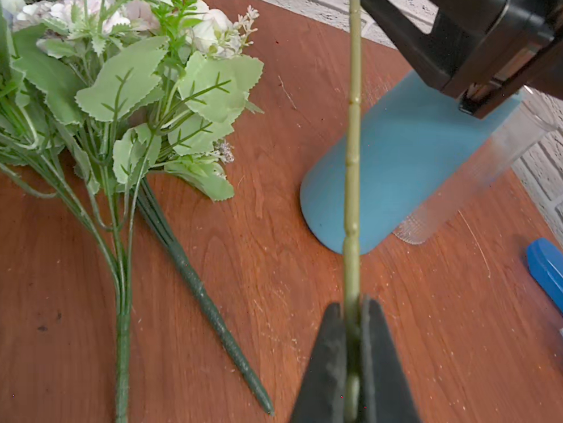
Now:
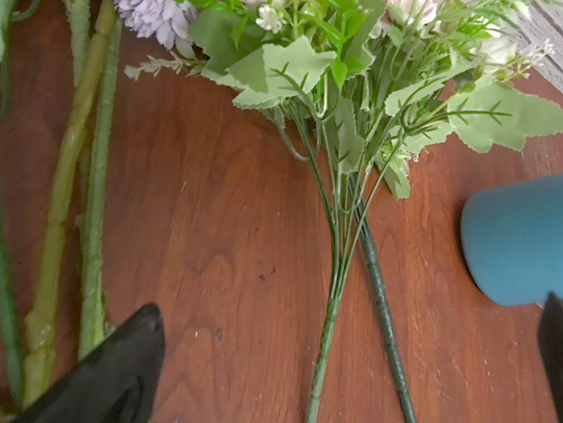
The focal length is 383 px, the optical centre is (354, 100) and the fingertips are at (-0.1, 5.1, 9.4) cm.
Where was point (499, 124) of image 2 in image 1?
[227, 92]
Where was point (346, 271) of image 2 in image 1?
[127, 282]
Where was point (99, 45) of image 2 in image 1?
out of view
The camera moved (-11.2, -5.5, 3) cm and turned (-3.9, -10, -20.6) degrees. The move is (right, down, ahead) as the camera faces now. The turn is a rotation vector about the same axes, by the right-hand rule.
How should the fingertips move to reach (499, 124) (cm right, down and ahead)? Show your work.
Match in image 1: (227, 92)
Lens distortion: small
Without the rotation = (227, 92) rotated by (3.9, 10, 20.6) degrees = (311, 36)
Parallax in x = 311 - 499 = -188 px
Pixels from centre = 311 - 354 = -43 px
Depth = (focal length · move right - pixels from centre · move ahead) / parallax = (383 · (-11.2) - (-43) · 3) / (-188) = (-4289.6 - (-129)) / (-188) = -4160.6 / (-188) = 22.1 cm
Right of the camera = (x - centre x) · depth / focal length = (499 - 354) · 22.1 / 383 = 8.4 cm
Down from the camera = (y - centre y) · depth / focal length = (124 - 100) · 22.1 / 383 = 1.4 cm
From the fingertips = (right, down, depth) - fingertips = (8.4, 1.4, 22.1) - (-0.1, 5.1, 9.4) = (8.5, -3.7, 12.7) cm
Between the fingers? no
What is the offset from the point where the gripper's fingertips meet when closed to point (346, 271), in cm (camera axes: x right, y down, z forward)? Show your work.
Match in image 1: (127, 282)
Lens distortion: small
Without the rotation = (127, 282) rotated by (3.9, 10, 20.6) degrees = (174, 167)
Parallax in x = 174 - 346 = -172 px
Pixels from centre = 174 - 354 = -180 px
Depth = (focal length · move right - pixels from centre · move ahead) / parallax = (383 · (-11.2) - (-180) · 3) / (-172) = (-4289.6 - (-540)) / (-172) = -3749.6 / (-172) = 21.8 cm
Right of the camera ≈ -0.5 cm
Down from the camera ≈ 9.0 cm
From the fingertips = (right, down, depth) - fingertips = (-0.5, 9.0, 21.8) - (-0.1, 5.1, 9.4) = (-0.4, 3.9, 12.4) cm
Between the fingers? no
